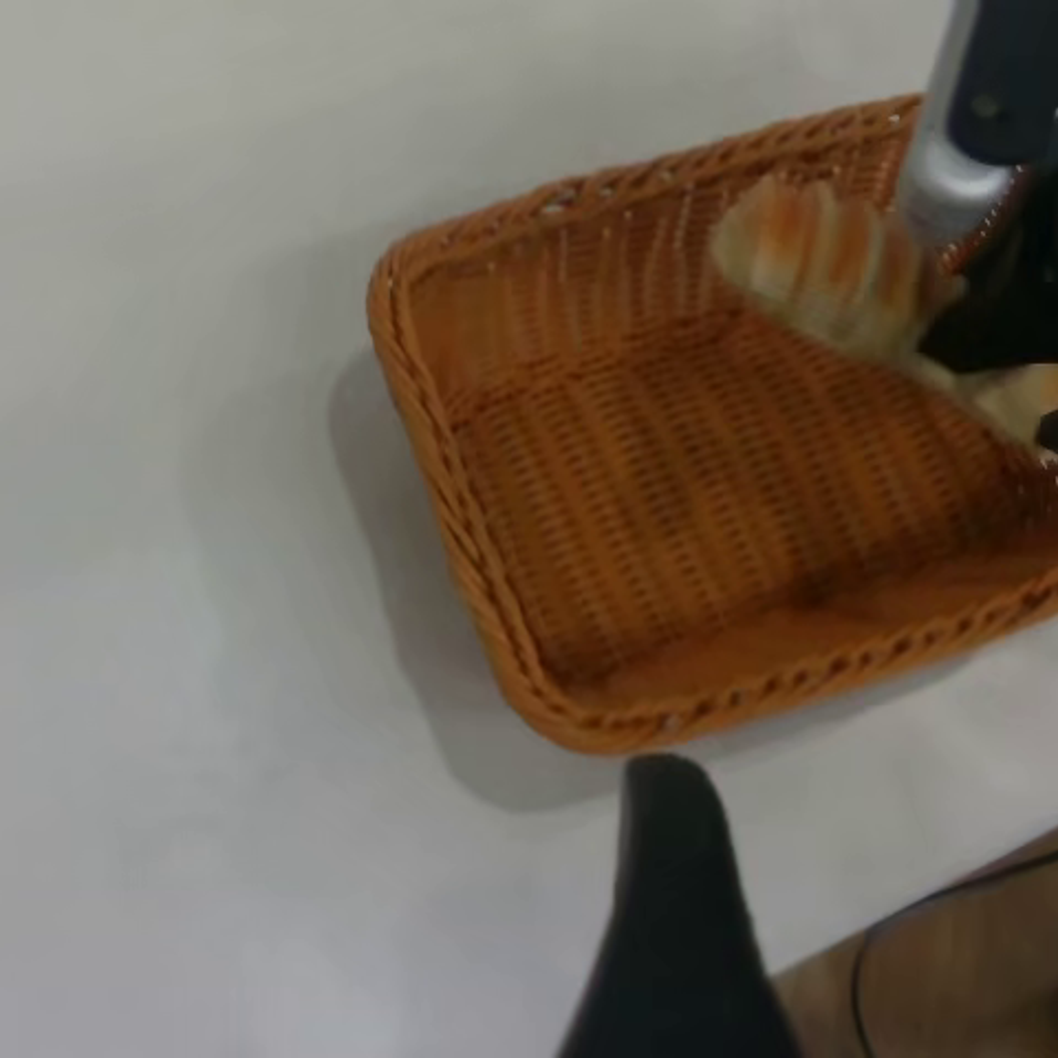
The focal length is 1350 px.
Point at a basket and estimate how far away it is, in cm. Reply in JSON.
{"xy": [662, 508], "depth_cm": 53.1}
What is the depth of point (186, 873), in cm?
44.1
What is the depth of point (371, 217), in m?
0.569
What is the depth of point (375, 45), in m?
0.611
